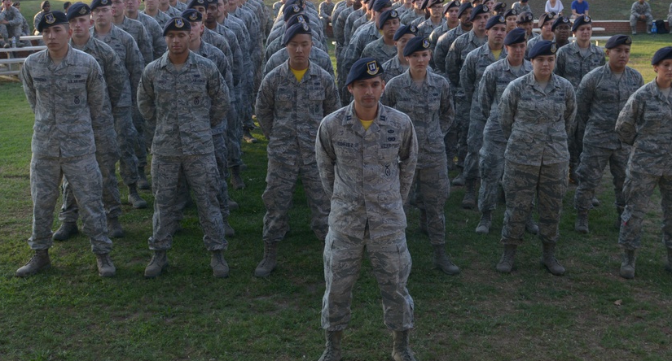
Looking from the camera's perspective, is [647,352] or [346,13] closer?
[647,352]

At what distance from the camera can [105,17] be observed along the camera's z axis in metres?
9.00

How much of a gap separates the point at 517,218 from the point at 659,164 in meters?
1.35

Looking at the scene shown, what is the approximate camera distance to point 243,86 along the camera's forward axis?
36.5 ft

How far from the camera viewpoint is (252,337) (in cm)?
600

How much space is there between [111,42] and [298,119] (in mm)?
3120

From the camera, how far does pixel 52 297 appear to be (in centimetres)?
674

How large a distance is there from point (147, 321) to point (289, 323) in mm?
1137

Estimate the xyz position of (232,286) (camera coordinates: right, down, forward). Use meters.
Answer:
(-0.93, 0.96, 7.00)

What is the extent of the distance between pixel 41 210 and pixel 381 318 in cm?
325

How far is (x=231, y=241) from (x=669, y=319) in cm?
434

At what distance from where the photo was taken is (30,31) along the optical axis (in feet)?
85.8

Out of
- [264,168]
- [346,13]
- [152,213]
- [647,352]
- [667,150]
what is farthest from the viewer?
[346,13]

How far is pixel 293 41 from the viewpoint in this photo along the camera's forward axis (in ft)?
22.8

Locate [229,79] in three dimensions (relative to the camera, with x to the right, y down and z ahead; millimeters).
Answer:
(-1143, -1088, 8336)

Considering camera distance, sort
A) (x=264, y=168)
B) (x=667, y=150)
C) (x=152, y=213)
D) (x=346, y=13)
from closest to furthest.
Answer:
(x=667, y=150) → (x=152, y=213) → (x=264, y=168) → (x=346, y=13)

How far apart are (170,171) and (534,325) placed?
3.43 metres

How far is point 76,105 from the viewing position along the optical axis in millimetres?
7061

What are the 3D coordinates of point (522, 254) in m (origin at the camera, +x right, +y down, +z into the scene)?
(1.89, 0.75, 7.77)

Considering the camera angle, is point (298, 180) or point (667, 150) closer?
point (667, 150)

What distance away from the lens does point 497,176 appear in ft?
27.2

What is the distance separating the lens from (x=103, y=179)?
26.4ft
